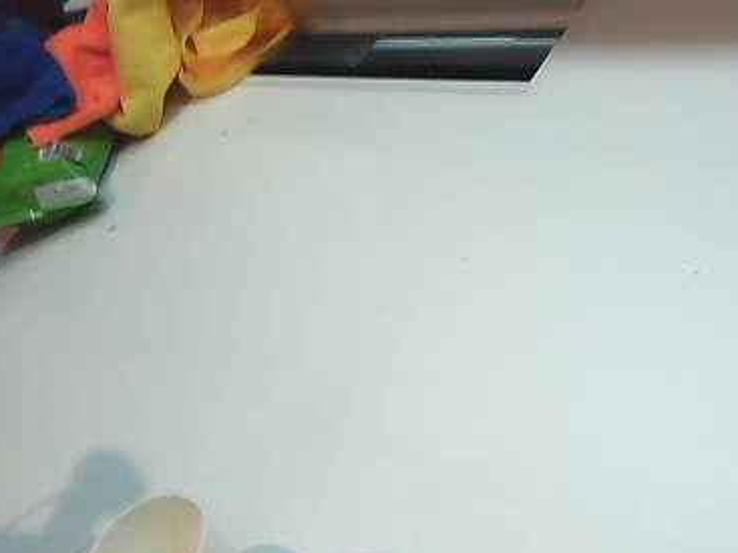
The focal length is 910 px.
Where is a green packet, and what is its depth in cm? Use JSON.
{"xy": [31, 186], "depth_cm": 87.7}
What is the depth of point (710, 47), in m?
0.667
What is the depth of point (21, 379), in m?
0.776
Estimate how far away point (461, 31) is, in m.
0.826
